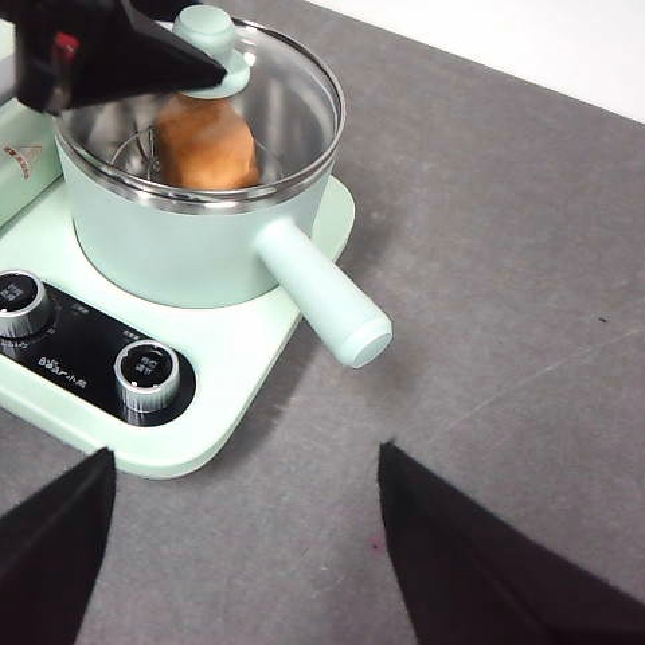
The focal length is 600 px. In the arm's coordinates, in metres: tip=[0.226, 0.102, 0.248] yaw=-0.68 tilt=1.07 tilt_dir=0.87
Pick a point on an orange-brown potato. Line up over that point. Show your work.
Orange-brown potato: pixel (206, 141)
Where the gripper would land: below the picture
Error right in the picture ≈ -0.020 m
Error up in the picture ≈ 0.225 m
Picture right, in the arm's axes = (cos(yaw), sin(yaw)) = (cos(-0.68), sin(-0.68)) = (0.778, -0.629)
Picture up, in the arm's axes = (-sin(yaw), cos(yaw)) = (0.629, 0.778)
Move = error right × picture right + error up × picture up = -0.020 × (0.778, -0.629) + 0.225 × (0.629, 0.778) = (0.126, 0.188) m
Target = tip + move = (0.226, 0.102) + (0.126, 0.188) = (0.352, 0.290) m
Length of the move = √(0.126² + 0.188²) = 0.226 m
Lined up before the move (within 0.02 m)? 0.226 ≥ 0.02, so no
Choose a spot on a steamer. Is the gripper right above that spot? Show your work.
Steamer: pixel (169, 242)
Where the gripper would land: below the picture
Error right in the picture ≈ -0.036 m
Error up in the picture ≈ 0.174 m
Picture right, in the arm's axes = (cos(yaw), sin(yaw)) = (cos(-0.68), sin(-0.68)) = (0.778, -0.629)
Picture up, in the arm's axes = (-sin(yaw), cos(yaw)) = (0.629, 0.778)
Move = error right × picture right + error up × picture up = -0.036 × (0.778, -0.629) + 0.174 × (0.629, 0.778) = (0.081, 0.158) m
Target = tip + move = (0.226, 0.102) + (0.081, 0.158) = (0.307, 0.260) m
Length of the move = √(0.081² + 0.158²) = 0.178 m
Lined up (within 0.02 m)? 0.178 ≥ 0.02, so no
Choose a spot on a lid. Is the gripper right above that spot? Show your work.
Lid: pixel (303, 94)
Where the gripper would land: below the picture
Error right in the picture ≈ 0.034 m
Error up in the picture ≈ 0.270 m
Picture right, in the arm's axes = (cos(yaw), sin(yaw)) = (cos(-0.68), sin(-0.68)) = (0.778, -0.629)
Picture up, in the arm's axes = (-sin(yaw), cos(yaw)) = (0.629, 0.778)
Move = error right × picture right + error up × picture up = 0.034 × (0.778, -0.629) + 0.270 × (0.629, 0.778) = (0.196, 0.189) m
Target = tip + move = (0.226, 0.102) + (0.196, 0.189) = (0.422, 0.291) m
Length of the move = √(0.196² + 0.189²) = 0.272 m
Lined up (within 0.02 m)? 0.272 ≥ 0.02, so no
